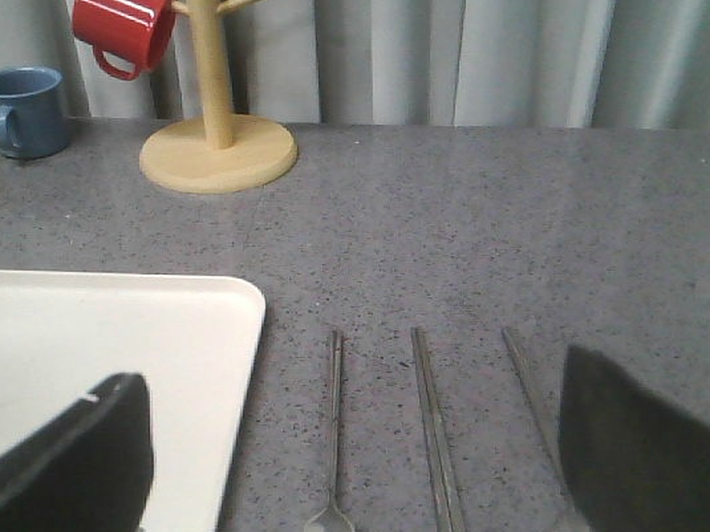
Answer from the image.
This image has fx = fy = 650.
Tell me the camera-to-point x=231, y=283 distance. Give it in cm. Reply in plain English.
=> 45 cm, roughly.
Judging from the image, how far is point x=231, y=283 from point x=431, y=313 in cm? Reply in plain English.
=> Somewhere around 14 cm.
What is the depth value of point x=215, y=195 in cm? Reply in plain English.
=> Roughly 57 cm.
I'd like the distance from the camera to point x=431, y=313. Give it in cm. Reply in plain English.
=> Around 45 cm.
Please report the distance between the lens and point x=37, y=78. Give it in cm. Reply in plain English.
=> The depth is 63 cm.
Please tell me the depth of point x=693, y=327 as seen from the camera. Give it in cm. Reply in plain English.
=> The depth is 44 cm.
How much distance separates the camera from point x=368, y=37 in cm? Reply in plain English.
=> Point x=368, y=37 sits about 66 cm away.
